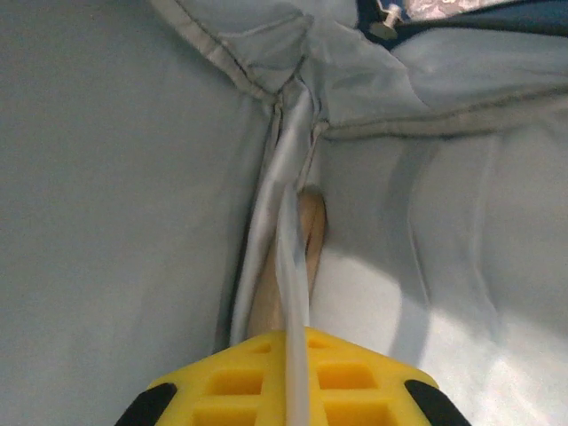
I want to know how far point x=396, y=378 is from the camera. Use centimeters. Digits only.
6.4
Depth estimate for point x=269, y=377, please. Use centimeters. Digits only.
6.6
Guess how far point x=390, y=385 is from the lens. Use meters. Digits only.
0.062
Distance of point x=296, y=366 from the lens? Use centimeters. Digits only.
6.9
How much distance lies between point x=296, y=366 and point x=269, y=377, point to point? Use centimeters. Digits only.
0.6
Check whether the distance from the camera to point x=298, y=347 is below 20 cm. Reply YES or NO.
YES.
